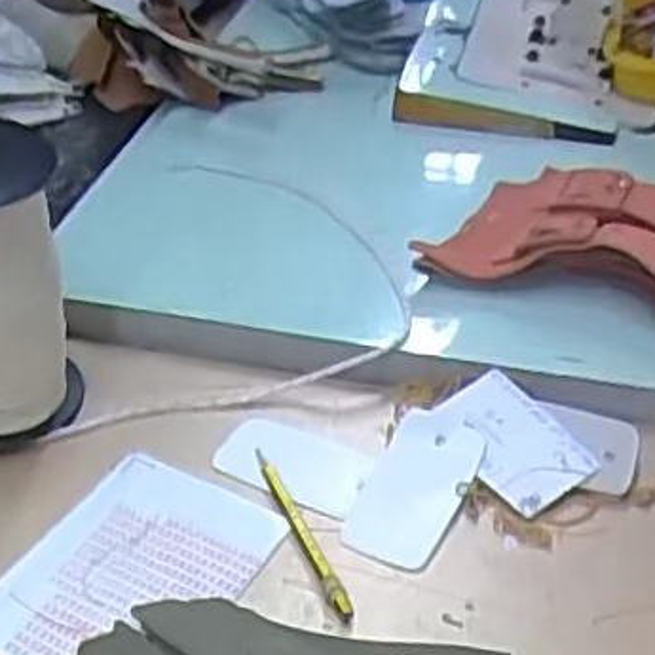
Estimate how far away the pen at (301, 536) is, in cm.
58.2
